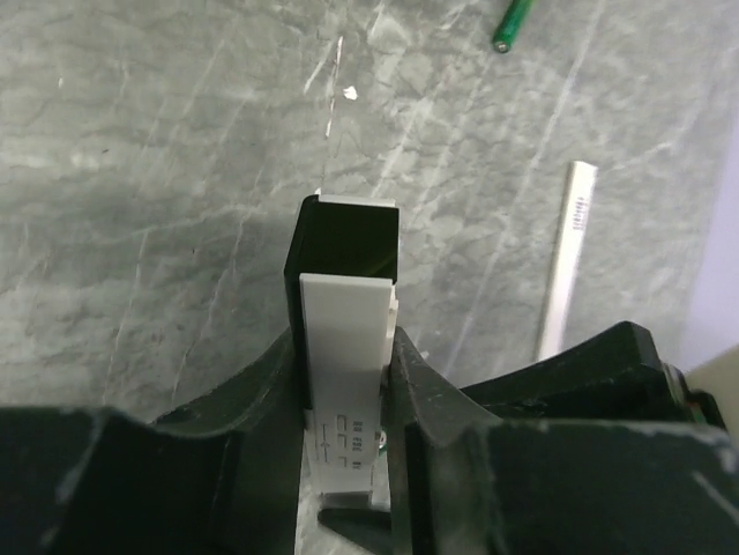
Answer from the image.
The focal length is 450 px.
what depth is the spot at pixel <155, 318> at
15.7 centimeters
Please compare the spot at pixel <550, 267> and the spot at pixel <723, 345> and say which is nearer to the camera.
The spot at pixel <550, 267>
Depth-wise, the spot at pixel <658, 256> or the spot at pixel <178, 298>: which comes first?
The spot at pixel <178, 298>
Tell me how far into the scene the spot at pixel <111, 183> sits, measured from the camera.
14.1 centimeters
distance from camera to the spot at pixel <232, 186>?
16.6 centimeters
